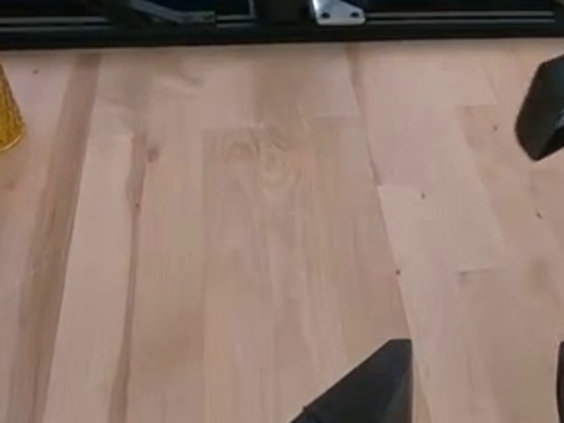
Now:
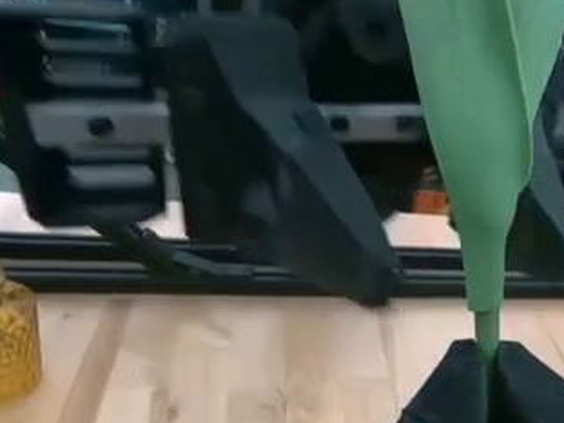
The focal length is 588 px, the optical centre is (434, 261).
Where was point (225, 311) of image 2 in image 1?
[194, 61]
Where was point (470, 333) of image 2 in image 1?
[441, 72]
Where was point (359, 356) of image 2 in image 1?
[331, 97]
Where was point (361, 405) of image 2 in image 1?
[332, 142]
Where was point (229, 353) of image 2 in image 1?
[201, 99]
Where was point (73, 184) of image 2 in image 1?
moved
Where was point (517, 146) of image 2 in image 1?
out of view
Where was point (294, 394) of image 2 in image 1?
[267, 134]
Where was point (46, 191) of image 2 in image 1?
moved
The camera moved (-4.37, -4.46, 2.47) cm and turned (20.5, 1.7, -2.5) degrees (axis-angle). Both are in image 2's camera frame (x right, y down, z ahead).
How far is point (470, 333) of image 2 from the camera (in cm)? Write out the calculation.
Same point in image 1: (441, 72)
Lens distortion: small
Corrected for the turn = (441, 72) rotated by (-20.5, -1.7, 2.5) degrees = (427, 289)
Parallax in y = 289 - 333 = -44 px
Pixels from centre = 289 - 261 = 28 px
Depth = (focal length · move down - pixels from centre · move ahead) / parallax = (588 · (-4.46) - 28 · 2.47) / (-44) = (-2622.48 - 69.16) / (-44) = -2691.64 / (-44) = 61.2 cm
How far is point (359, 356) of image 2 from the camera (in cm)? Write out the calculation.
Same point in image 1: (331, 97)
Lens distortion: small
Corrected for the turn = (331, 97) rotated by (-20.5, -1.7, 2.5) degrees = (319, 307)
Parallax in y = 307 - 356 = -49 px
Pixels from centre = 307 - 261 = 46 px
Depth = (focal length · move down - pixels from centre · move ahead) / parallax = (588 · (-4.46) - 46 · 2.47) / (-49) = (-2622.48 - 113.62) / (-49) = -2736.1 / (-49) = 55.8 cm
